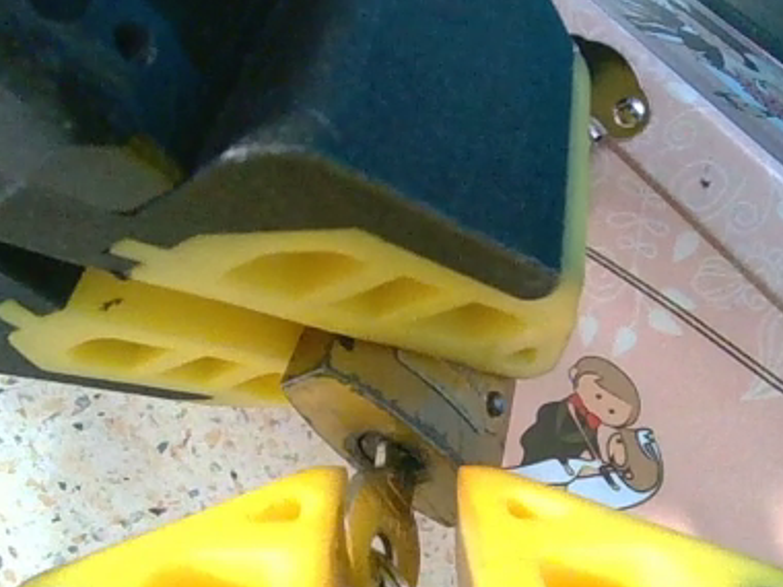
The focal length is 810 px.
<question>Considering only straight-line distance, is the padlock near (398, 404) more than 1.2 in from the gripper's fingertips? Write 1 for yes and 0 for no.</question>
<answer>0</answer>
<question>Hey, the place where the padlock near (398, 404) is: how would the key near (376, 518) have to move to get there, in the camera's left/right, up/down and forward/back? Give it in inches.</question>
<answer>right 0.1, then up 0.5, then forward 0.1</answer>
